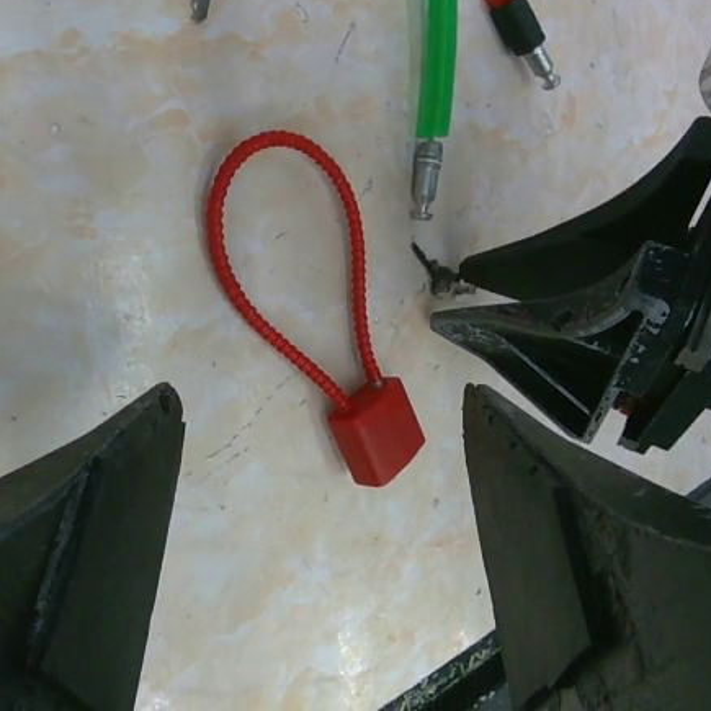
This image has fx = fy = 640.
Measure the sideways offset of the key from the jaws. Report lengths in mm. 40 to the left
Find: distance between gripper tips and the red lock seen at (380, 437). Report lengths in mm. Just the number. 98
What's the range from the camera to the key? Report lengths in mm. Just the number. 202
